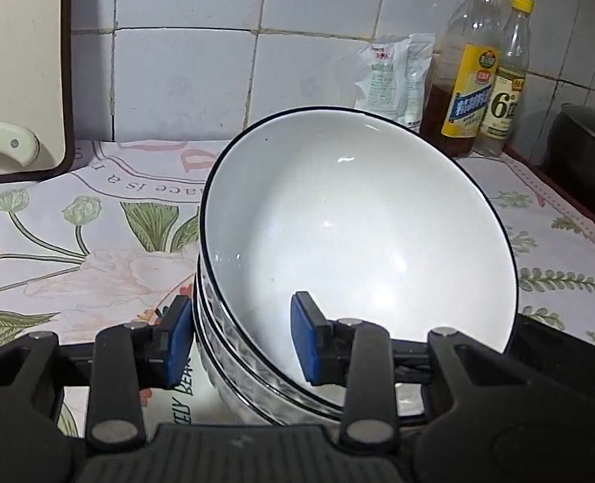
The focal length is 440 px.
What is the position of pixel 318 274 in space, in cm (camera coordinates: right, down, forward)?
(0.9, 1.4, 18.5)

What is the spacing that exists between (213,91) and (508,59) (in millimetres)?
419

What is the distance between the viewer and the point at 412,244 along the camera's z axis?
19.0 cm

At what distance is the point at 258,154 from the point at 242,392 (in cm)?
8.8

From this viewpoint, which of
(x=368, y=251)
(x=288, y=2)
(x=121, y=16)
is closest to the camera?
(x=368, y=251)

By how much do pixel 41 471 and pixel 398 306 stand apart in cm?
16.1

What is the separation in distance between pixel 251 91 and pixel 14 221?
287 mm

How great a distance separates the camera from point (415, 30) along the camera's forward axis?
0.497 m

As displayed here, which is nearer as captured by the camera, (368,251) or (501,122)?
(368,251)

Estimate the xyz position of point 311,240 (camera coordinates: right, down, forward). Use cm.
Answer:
(0.6, -0.1, 18.5)

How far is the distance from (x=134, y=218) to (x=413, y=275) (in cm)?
24.0

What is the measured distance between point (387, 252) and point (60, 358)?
5.66 inches

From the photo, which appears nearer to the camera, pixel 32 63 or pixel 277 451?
pixel 277 451

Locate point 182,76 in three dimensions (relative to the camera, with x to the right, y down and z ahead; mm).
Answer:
(-117, -172, 418)

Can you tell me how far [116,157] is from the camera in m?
0.398

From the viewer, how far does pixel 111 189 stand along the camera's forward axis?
361mm

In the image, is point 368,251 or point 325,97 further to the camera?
point 325,97

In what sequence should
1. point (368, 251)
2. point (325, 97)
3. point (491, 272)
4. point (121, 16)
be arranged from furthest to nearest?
point (325, 97), point (121, 16), point (368, 251), point (491, 272)

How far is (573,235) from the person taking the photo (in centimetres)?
47.2

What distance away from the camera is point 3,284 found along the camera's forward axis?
0.252m

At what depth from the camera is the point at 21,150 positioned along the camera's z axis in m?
0.309

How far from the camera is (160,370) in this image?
0.323 ft

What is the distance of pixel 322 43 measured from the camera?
45.9cm
